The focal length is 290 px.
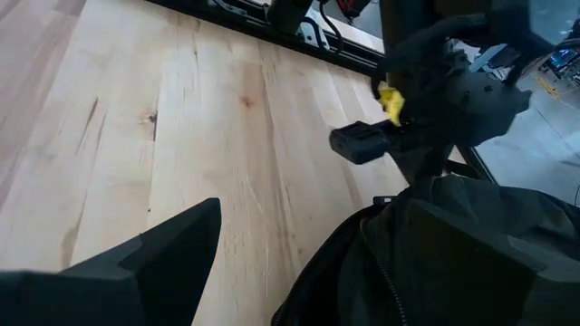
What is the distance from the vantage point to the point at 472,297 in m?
0.074

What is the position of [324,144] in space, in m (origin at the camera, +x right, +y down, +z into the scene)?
(0.046, -0.026, 0.389)

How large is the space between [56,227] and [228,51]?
0.293 metres

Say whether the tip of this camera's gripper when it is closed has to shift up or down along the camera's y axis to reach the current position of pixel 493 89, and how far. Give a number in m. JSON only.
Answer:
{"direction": "up", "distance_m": 0.075}

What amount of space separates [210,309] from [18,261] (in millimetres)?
124

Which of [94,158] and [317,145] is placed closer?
[94,158]

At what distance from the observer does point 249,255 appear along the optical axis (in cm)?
25.2

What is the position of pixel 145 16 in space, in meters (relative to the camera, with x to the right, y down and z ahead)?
(-0.175, -0.178, 0.353)

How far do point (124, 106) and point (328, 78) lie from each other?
31.7 cm

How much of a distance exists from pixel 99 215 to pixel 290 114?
248 millimetres

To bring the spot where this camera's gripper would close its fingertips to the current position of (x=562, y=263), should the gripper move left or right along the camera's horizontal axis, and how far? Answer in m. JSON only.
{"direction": "right", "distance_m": 0.048}

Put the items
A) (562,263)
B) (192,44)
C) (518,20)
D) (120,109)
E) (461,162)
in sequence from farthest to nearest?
(461,162) > (192,44) > (120,109) > (518,20) > (562,263)

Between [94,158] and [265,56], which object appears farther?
[265,56]

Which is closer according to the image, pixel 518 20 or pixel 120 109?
pixel 518 20

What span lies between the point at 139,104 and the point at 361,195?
26.7cm

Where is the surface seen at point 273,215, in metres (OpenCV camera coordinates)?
(-0.016, 0.051, 0.288)

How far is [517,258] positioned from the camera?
0.209ft

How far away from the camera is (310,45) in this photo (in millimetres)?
487

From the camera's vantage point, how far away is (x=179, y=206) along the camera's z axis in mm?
245

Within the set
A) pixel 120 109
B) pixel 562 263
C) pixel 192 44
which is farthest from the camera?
pixel 192 44

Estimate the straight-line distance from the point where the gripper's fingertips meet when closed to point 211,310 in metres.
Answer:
0.154

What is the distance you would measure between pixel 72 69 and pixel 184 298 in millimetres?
284

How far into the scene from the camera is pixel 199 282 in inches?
3.39

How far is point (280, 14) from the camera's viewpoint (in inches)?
17.74

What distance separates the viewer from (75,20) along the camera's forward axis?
0.299 metres

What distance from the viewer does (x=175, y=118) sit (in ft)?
0.961

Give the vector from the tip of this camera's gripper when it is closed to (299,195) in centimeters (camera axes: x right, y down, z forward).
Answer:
(0.0, 1.6, 21.1)
